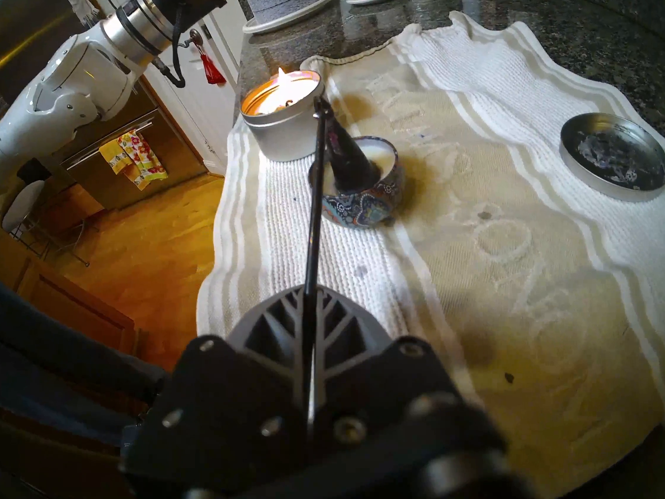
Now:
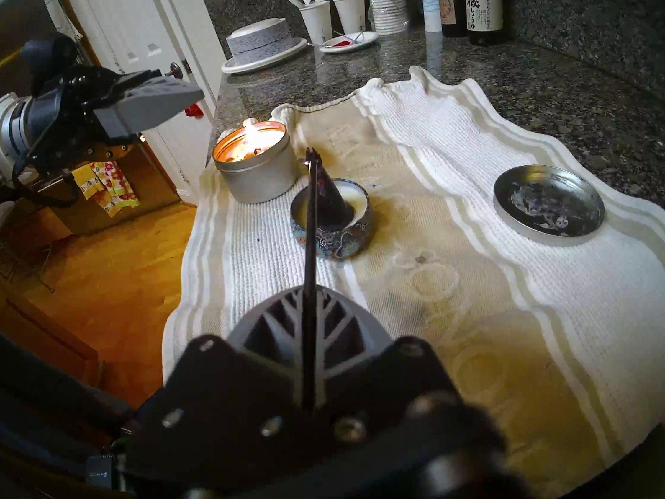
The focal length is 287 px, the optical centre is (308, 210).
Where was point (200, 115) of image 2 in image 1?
[223, 82]
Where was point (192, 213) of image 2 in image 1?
[219, 182]
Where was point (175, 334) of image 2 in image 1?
[210, 300]
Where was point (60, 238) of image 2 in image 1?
[93, 213]
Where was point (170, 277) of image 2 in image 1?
[201, 246]
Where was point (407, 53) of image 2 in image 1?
[443, 0]
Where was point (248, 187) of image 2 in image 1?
[281, 143]
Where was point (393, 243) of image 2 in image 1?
[450, 198]
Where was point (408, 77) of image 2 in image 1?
[448, 23]
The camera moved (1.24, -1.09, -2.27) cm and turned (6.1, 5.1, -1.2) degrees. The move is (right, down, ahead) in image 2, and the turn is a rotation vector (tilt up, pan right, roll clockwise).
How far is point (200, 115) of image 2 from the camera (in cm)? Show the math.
In image 1: (223, 82)
Lens distortion: small
With the camera's turn undone = (223, 82) rotated by (-6.1, -5.1, 1.2) degrees = (201, 112)
Shift in y = 112 - 115 = -3 px, too small to triangulate
Depth by eye: about 124.3 cm
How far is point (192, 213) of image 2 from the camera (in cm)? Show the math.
In image 1: (219, 182)
Lens distortion: small
With the camera's turn undone = (219, 182) rotated by (-6.1, -5.1, 1.2) degrees = (191, 210)
Shift in y = 210 - 213 = -3 px, too small to triangulate
Depth by eye: about 192.8 cm
